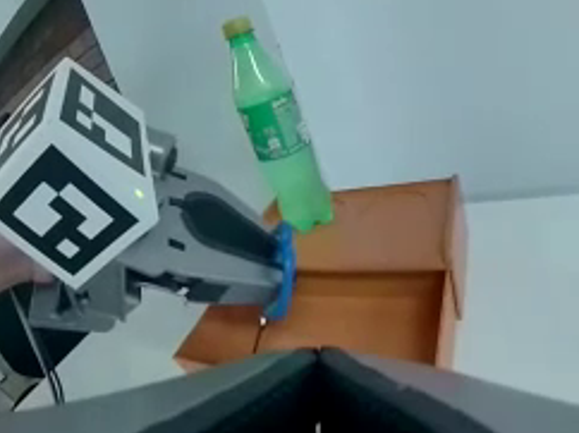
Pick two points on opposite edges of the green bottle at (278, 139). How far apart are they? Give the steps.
Real span ≈ 23.4 cm
Endpoints: (237, 20), (310, 228)
Apparent span = sqrt((310 - 237)^2 + (228 - 20)^2) = 220 px
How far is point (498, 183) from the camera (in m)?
0.63
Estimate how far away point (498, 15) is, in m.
0.50
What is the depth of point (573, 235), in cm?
34.4
